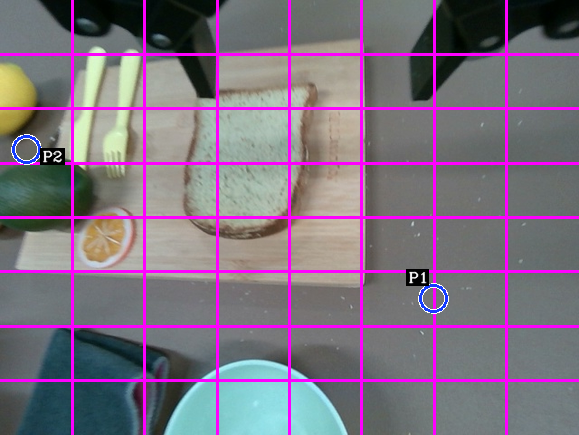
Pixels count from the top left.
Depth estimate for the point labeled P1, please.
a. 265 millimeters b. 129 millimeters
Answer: a.
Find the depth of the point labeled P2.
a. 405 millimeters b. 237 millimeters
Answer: a.
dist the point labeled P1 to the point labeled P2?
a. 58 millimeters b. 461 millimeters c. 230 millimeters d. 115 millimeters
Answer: b.
